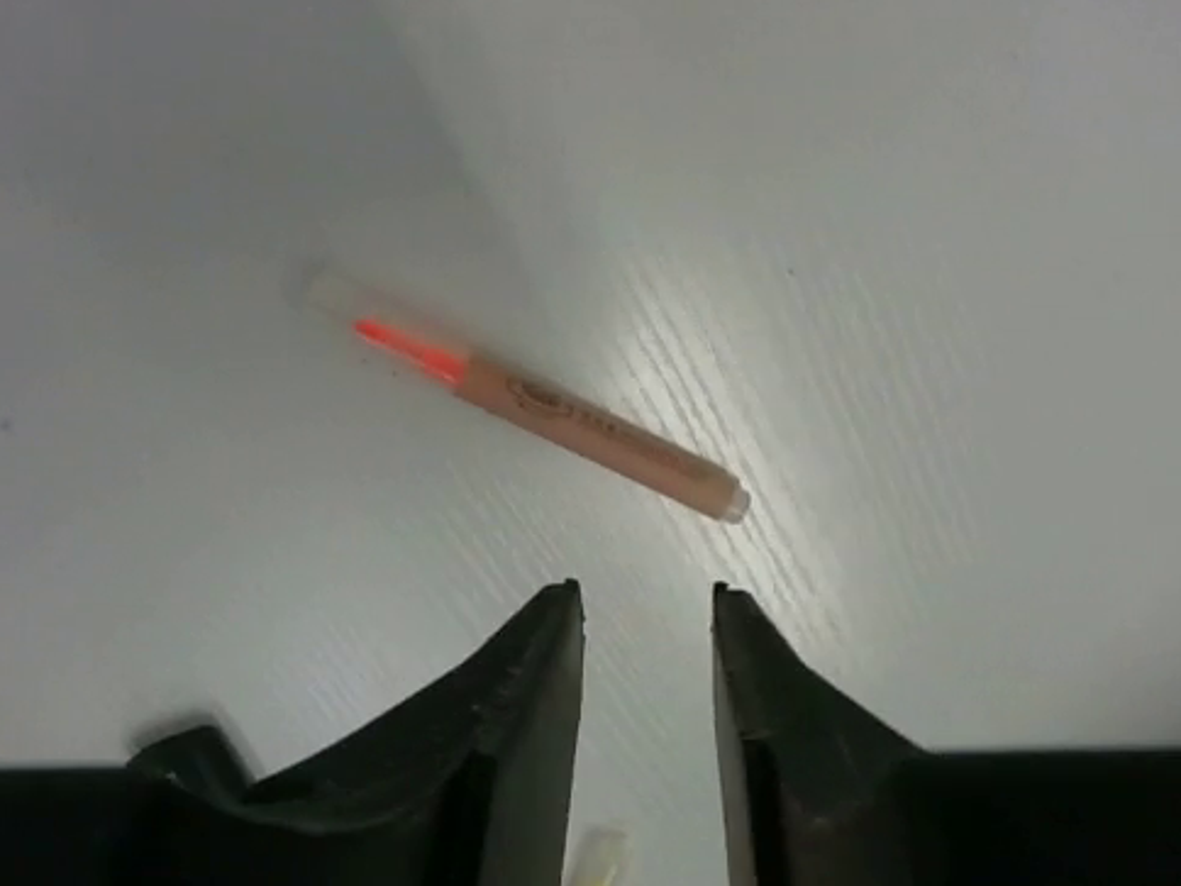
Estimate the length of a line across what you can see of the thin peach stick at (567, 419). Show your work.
Real size: about 12.3 cm
Opposite edges: (310, 280), (746, 516)
Size in the image = sqrt((746 - 310)^2 + (516 - 280)^2) = 496 px
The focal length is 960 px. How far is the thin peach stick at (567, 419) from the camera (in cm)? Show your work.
Depth = focal length * real size / size in the image = 960 * 12.3 / 496 = 23.8 cm
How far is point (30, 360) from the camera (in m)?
0.212
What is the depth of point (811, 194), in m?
0.237
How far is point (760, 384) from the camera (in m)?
0.250
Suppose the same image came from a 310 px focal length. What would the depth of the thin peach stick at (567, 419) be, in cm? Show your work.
Depth = focal length * real size / size in the image = 310 * 12.3 / 496 = 7.7 cm
